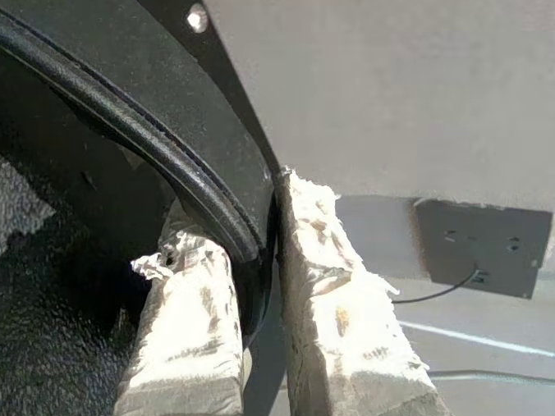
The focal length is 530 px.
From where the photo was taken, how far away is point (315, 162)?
0.400 m

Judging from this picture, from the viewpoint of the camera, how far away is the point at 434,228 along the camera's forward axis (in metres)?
0.448

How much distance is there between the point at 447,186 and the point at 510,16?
15.8cm

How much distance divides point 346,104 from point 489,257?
223 millimetres

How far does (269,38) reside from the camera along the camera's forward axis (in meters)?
0.293

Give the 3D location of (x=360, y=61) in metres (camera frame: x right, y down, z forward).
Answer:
(0.044, -0.080, 0.296)

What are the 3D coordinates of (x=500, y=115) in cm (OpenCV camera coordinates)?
(12.3, -5.2, 31.3)

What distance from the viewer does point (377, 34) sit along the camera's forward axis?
0.909 feet

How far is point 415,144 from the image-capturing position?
35.5cm

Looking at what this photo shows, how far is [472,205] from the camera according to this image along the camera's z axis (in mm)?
406

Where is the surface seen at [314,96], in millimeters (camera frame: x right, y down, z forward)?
(21, -68, 332)

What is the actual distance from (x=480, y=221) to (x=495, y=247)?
0.047 m

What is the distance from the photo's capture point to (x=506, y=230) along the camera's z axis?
0.428 metres

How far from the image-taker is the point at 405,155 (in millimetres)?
369

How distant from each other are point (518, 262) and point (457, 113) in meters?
0.209

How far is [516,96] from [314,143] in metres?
0.130

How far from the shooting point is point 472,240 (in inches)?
17.72
